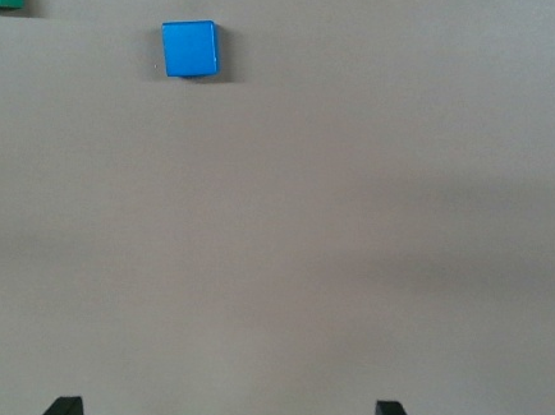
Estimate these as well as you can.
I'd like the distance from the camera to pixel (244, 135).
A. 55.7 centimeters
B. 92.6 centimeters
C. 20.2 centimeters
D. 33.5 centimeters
A

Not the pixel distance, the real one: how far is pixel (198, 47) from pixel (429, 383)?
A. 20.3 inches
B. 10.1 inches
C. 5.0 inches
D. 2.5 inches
A

